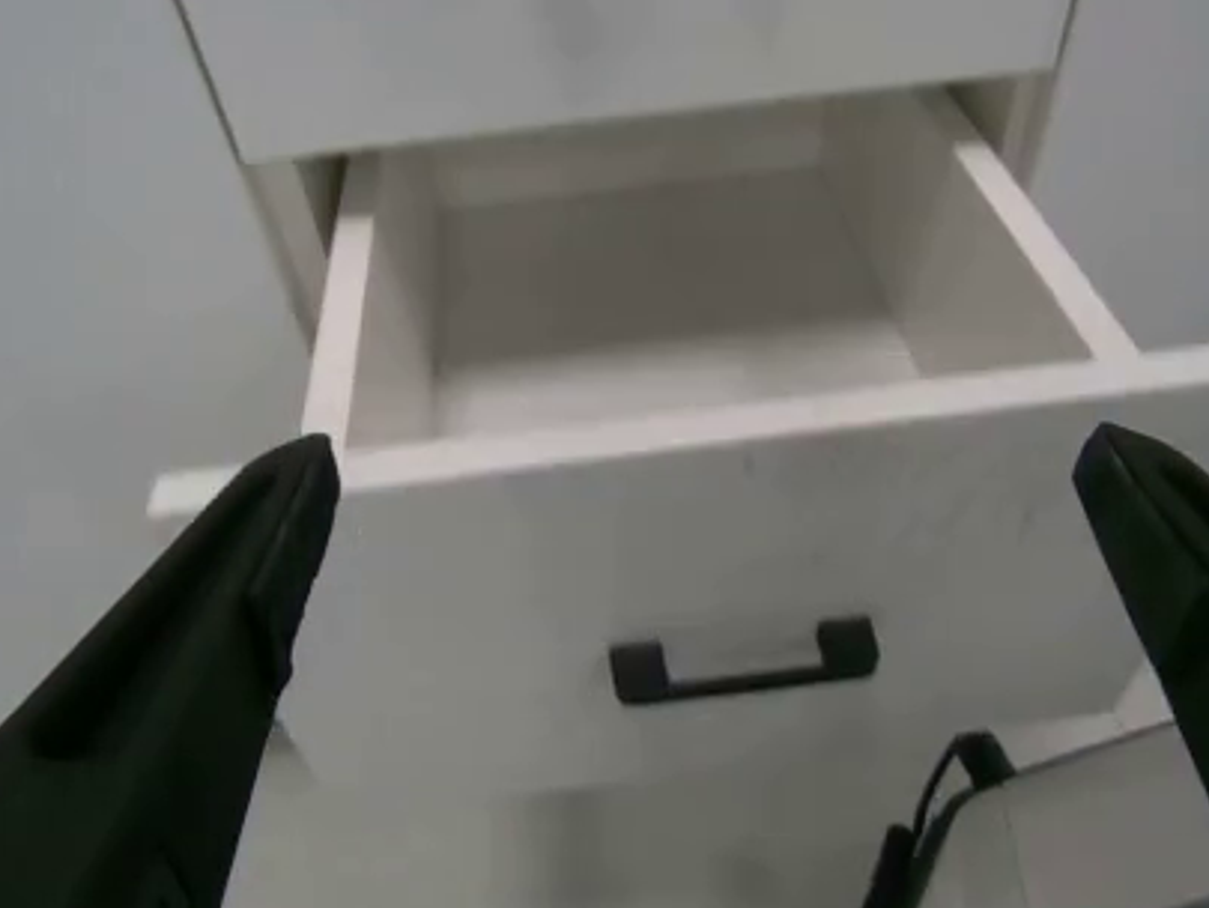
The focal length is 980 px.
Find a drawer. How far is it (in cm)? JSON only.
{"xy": [359, 61], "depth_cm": 40.6}
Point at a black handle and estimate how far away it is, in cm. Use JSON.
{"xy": [843, 634], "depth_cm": 37.9}
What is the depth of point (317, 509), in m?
0.121
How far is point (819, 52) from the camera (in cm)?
42.8
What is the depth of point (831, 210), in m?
0.673
